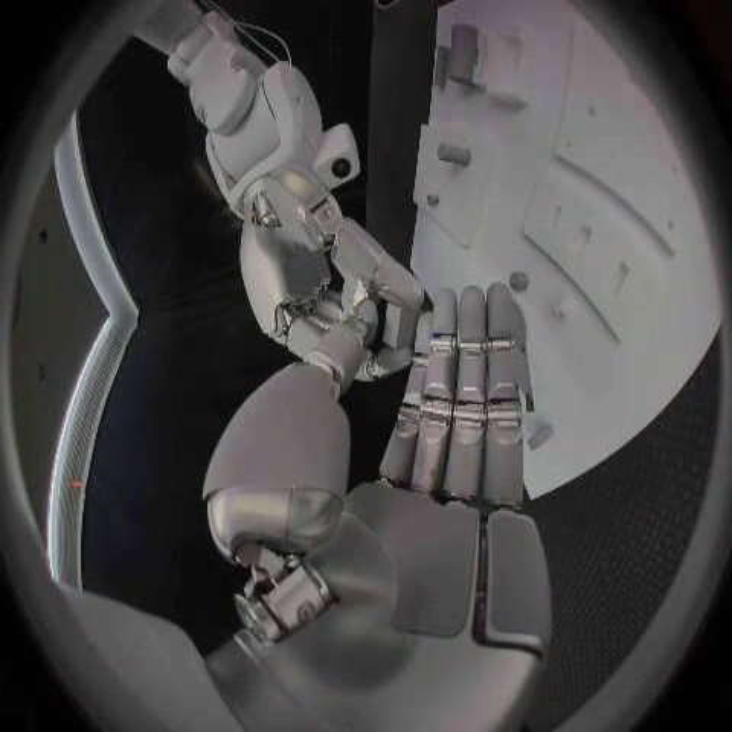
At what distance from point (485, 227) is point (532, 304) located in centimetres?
8.4

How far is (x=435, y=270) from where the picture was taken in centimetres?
30.7

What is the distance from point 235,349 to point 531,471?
3.664ft

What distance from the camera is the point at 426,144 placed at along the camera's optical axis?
22.3 centimetres

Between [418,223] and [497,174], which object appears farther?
[418,223]

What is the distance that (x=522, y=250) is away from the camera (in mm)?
150

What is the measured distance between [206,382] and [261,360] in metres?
0.290

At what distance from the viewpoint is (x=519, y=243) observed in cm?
15.1

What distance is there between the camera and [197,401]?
72.8cm

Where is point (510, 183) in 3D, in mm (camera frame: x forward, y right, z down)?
(138, 131, -138)

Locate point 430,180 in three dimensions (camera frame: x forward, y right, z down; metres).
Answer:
(0.237, 0.084, -0.207)

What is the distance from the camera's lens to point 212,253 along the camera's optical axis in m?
1.020

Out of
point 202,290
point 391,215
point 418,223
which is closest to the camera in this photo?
point 418,223

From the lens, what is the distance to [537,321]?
153 mm

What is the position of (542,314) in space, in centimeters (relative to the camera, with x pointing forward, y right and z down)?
(14.7, 15.5, -3.8)

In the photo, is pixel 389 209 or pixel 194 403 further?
pixel 194 403

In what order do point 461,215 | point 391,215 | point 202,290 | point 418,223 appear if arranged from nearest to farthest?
point 461,215, point 418,223, point 391,215, point 202,290

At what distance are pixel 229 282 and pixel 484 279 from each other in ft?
4.935

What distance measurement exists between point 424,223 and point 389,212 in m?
0.178

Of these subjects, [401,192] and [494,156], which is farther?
[401,192]

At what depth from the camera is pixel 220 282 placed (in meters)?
1.172

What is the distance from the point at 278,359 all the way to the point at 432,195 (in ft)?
2.648

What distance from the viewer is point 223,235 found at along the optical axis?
3.224 ft
